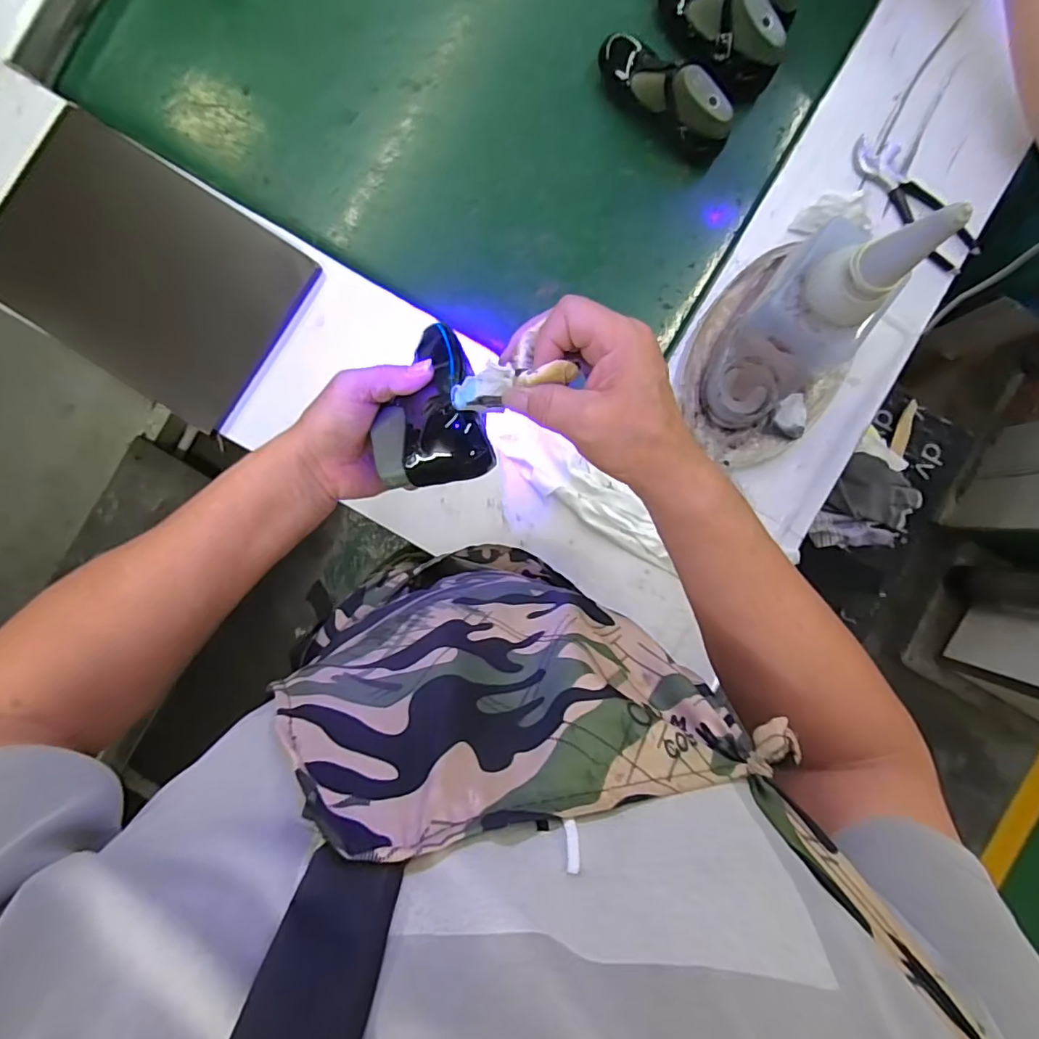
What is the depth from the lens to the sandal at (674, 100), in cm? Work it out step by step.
Opposite edges: (602, 42), (725, 143)
Physical size across the line of sight ≈ 19.6 cm
Size in the image = √((725 − 602)² + (143 − 42)²) = 159 px
Focal length ≈ 530 px
Distance from the camera = focal length × physical size ÷ size in the image = 530 × 19.6 ÷ 159 = 65.3 cm
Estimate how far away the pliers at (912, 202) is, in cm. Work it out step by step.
Opposite edges: (862, 135), (969, 258)
Physical size across the line of sight ≈ 19.4 cm
Size in the image = √((969 − 862)² + (258 − 135)²) = 163 px
Distance from the camera = focal length × physical size ÷ size in the image = 530 × 19.4 ÷ 163 = 63.1 cm
